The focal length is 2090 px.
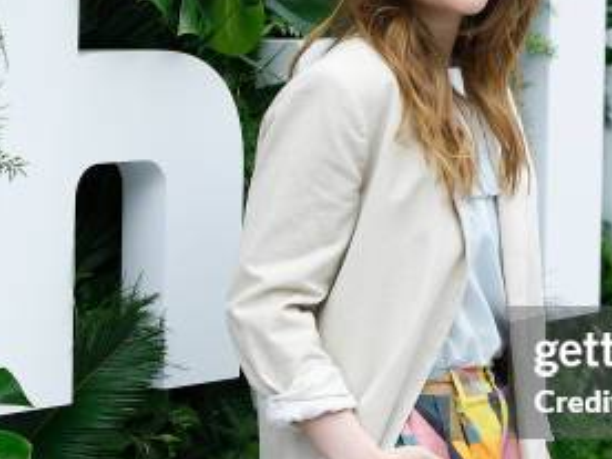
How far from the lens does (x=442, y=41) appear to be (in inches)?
101

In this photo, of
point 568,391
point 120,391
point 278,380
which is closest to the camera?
point 278,380

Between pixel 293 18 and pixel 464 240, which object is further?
pixel 293 18

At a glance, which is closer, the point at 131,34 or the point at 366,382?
the point at 366,382

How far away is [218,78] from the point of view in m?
2.93

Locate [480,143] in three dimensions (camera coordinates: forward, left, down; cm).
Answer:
(256, -21, -11)

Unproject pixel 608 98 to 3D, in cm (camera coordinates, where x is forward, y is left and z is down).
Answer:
(371, -54, -23)

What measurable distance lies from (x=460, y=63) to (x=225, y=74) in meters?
0.50

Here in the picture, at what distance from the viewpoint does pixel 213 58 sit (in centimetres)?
301

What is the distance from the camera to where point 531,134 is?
3.41 m

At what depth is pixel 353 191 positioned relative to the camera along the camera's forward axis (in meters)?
2.41

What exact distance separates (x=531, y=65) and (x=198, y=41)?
0.69 meters

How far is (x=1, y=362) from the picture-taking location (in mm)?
2697

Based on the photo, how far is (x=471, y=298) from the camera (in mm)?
2514

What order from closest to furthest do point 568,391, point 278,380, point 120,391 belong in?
point 278,380 → point 120,391 → point 568,391

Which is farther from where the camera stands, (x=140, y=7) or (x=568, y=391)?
(x=568, y=391)

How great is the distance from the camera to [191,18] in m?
2.87

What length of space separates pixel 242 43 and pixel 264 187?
562 mm

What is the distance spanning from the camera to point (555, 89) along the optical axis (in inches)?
135

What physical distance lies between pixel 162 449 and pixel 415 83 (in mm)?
800

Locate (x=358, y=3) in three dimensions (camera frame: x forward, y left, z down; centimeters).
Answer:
(252, -6, -27)

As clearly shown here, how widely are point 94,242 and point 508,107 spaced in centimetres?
68

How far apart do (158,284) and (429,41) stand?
59 centimetres
